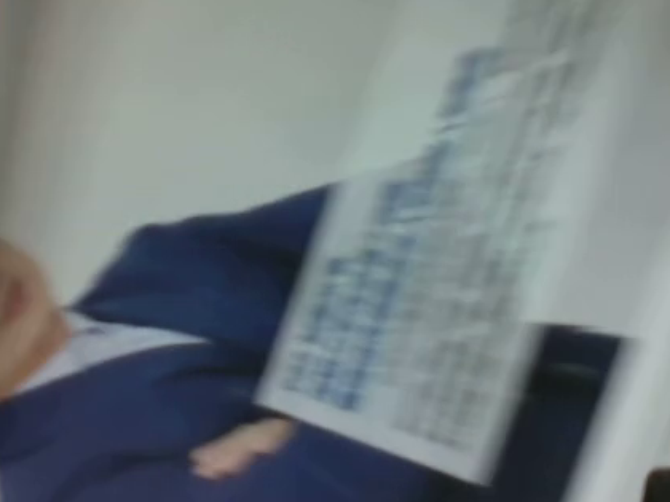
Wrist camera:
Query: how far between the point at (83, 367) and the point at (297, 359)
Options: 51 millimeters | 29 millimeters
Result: 51 millimeters
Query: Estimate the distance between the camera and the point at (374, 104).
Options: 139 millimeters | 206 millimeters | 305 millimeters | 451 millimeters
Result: 206 millimeters
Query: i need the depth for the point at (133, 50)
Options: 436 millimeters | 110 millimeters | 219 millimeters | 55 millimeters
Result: 219 millimeters
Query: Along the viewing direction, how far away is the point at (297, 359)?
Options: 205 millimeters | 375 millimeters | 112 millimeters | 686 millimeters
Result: 205 millimeters
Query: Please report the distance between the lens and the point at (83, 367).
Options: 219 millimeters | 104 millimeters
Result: 219 millimeters
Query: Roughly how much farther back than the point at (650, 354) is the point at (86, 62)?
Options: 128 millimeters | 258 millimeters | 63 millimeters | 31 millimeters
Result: 31 millimeters
